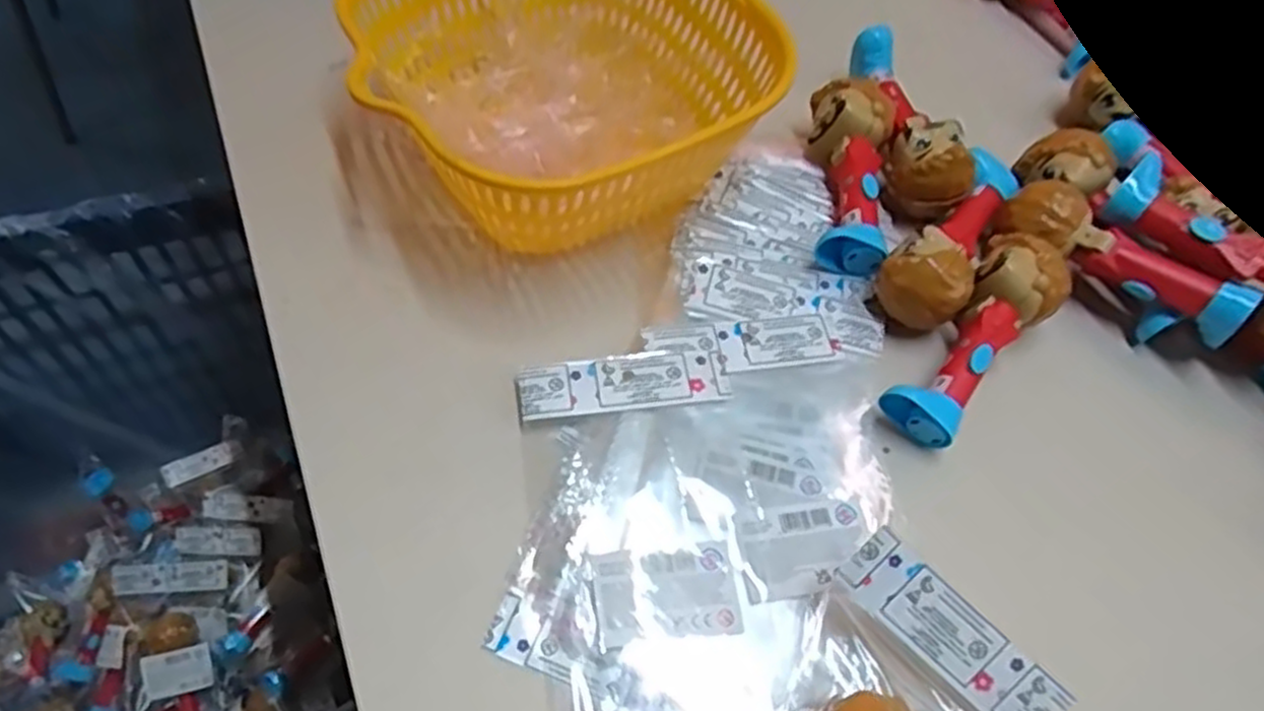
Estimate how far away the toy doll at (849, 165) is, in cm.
42.3
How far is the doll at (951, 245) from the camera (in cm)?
41.2
